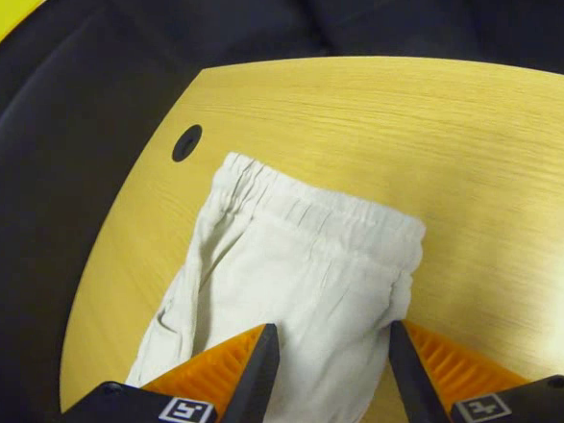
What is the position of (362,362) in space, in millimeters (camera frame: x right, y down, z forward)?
(35, 81, 124)

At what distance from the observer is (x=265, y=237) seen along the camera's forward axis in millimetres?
181

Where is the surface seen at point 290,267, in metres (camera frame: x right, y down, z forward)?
(0.004, 0.034, 0.162)

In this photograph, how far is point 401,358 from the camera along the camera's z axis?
0.309 feet

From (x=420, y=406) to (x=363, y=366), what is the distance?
65 millimetres

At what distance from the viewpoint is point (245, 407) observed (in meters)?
0.069

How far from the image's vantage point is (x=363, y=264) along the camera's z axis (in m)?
0.139

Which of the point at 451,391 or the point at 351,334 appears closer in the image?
the point at 451,391

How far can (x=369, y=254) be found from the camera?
5.52 inches

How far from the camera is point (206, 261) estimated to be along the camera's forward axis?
200 mm

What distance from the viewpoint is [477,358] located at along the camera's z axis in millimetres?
78

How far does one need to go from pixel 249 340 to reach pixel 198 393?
48 mm

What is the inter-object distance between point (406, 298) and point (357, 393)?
2.33 inches

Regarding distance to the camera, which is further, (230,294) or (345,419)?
(230,294)

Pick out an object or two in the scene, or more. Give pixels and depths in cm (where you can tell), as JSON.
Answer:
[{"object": "gathered elastic waist", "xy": [318, 212], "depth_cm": 16.5}, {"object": "table", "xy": [529, 150]}, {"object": "trousers", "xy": [289, 285], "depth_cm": 15.7}]

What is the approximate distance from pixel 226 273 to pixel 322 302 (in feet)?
0.238

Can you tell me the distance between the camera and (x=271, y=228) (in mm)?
181

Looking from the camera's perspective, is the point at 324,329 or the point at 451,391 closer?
the point at 451,391
